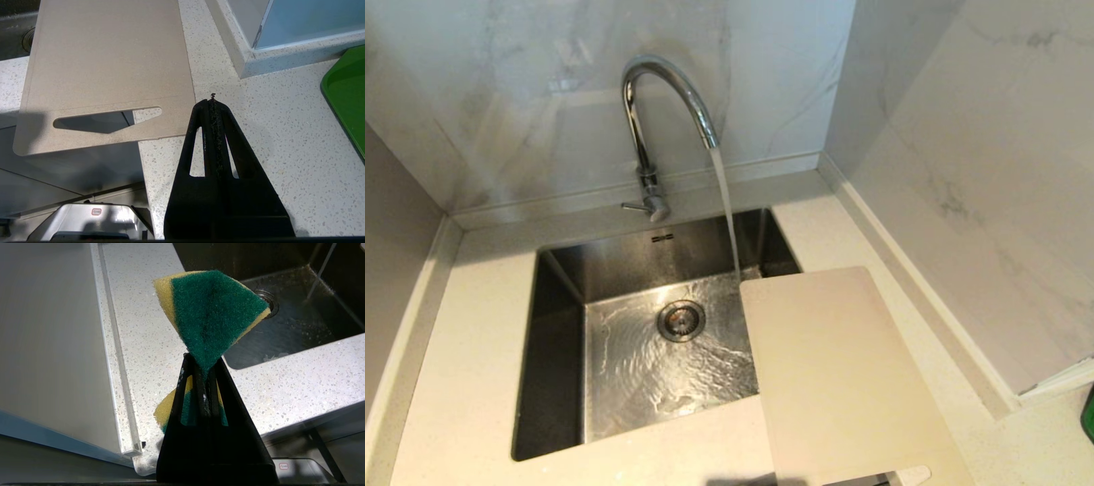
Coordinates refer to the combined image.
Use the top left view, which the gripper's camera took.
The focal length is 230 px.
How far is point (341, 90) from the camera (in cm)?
34.6
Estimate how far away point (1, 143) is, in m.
0.424
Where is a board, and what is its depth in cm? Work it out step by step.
Position in the image: (106, 57)
Endpoints: (26, 71), (190, 71)
Apparent size = 190 - 26 = 164 px
Real size ≈ 25.5 cm
Depth = focal length * real size / apparent size = 230 * 25.5 / 164 = 35.8 cm
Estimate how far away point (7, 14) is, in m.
0.686
